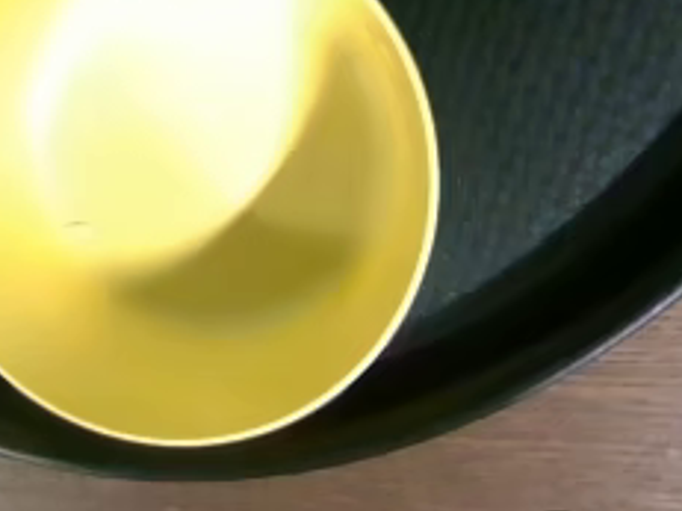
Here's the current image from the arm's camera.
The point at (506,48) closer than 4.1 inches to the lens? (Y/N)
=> N.
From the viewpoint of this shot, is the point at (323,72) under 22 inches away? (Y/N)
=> Y.
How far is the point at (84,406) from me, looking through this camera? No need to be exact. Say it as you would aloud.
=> Nine inches.
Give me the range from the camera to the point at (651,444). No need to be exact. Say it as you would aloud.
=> Ten inches.
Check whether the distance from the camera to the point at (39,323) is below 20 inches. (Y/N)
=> Y.
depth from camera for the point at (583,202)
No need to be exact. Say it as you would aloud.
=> Nine inches.
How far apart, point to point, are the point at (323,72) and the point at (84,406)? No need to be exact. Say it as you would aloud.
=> Four inches.
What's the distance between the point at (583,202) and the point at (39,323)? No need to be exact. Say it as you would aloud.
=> Five inches.
